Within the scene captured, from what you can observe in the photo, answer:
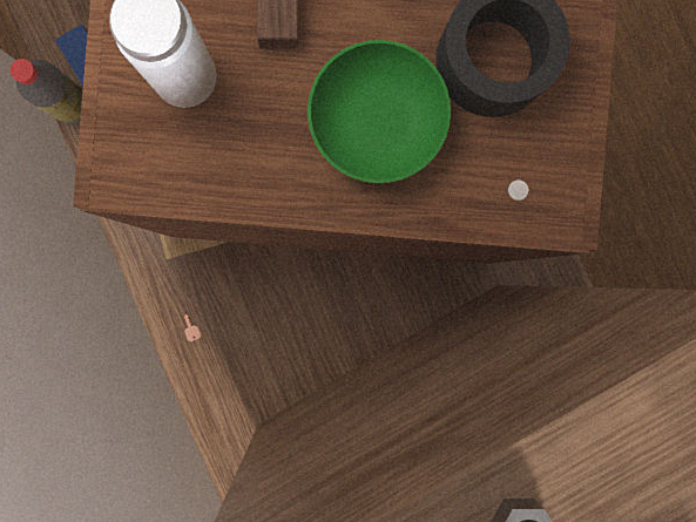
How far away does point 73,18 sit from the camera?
0.934m

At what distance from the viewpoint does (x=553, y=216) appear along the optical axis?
0.599 metres

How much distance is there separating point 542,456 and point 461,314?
510 mm

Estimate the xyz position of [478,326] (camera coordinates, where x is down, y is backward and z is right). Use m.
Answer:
(0.080, -0.733, 0.158)

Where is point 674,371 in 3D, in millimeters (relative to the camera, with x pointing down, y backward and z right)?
(67, -367, 196)

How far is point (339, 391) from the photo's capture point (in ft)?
2.692

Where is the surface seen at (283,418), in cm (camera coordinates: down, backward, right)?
(22.8, -85.8, -9.3)

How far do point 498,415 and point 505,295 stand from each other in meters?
0.433

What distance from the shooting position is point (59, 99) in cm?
83.4

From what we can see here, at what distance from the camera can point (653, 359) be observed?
372mm

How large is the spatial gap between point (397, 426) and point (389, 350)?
398mm

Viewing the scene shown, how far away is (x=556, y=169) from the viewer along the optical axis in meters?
0.600

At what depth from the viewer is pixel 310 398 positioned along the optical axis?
89.3 cm

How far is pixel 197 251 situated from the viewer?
3.050ft

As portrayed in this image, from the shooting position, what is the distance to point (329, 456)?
54.6 cm
